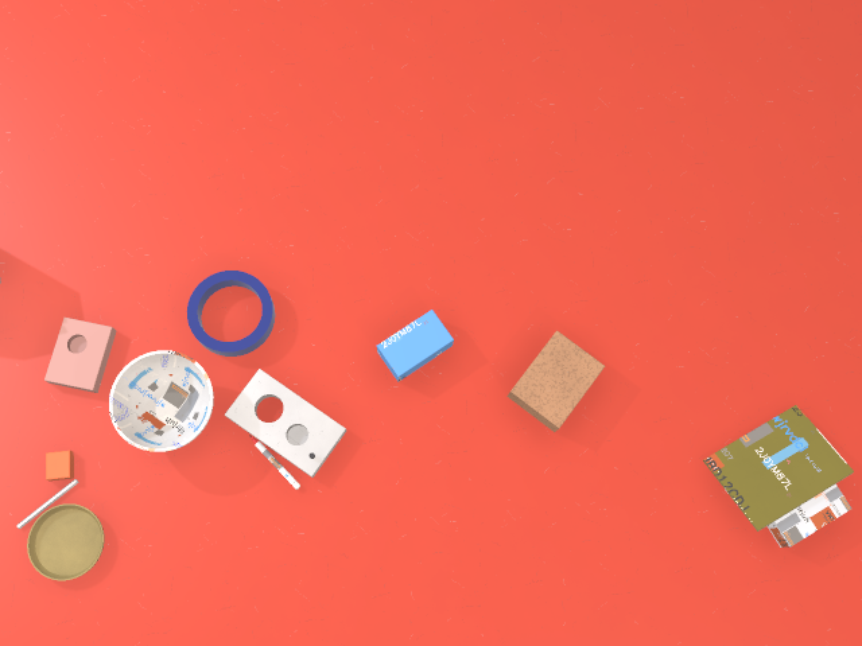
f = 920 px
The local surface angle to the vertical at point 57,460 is 90°.
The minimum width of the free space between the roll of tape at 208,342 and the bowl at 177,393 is 32 millimetres.
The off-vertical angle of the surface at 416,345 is 90°.
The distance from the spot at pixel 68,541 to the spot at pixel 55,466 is 86 millimetres.
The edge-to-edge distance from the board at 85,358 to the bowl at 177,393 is 44 millimetres.
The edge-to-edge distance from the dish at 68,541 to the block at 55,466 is 29 millimetres.
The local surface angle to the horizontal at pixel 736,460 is 17°.
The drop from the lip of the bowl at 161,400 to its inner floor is 56 millimetres.
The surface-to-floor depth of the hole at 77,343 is 10 millimetres.
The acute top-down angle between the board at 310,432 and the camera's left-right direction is 34°.
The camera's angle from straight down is 15°.
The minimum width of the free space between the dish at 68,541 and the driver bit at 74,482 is 8 millimetres.
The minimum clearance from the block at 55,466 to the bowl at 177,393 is 73 millimetres.
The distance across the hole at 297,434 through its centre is 25 millimetres.
